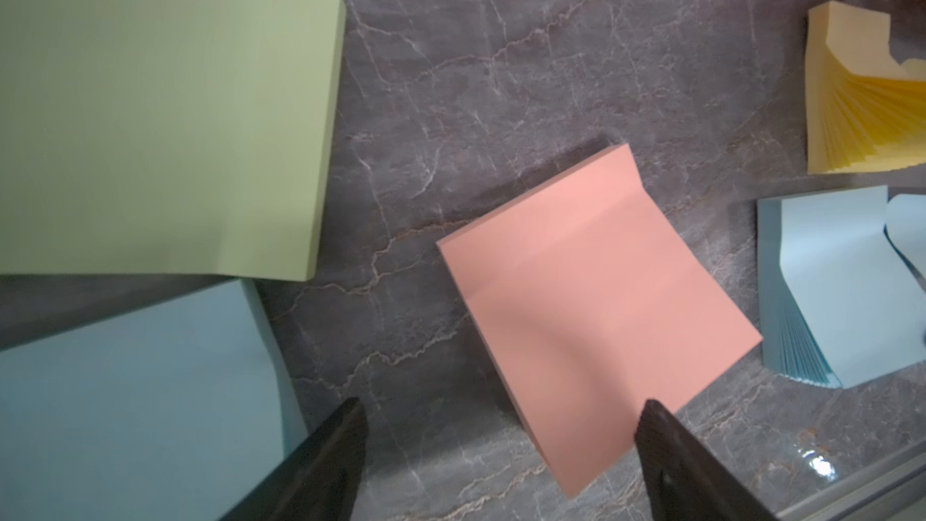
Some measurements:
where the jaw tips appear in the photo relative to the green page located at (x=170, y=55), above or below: below
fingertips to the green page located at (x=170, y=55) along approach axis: 0.031 meters
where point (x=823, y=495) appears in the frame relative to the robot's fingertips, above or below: below
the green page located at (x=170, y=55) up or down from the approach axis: up
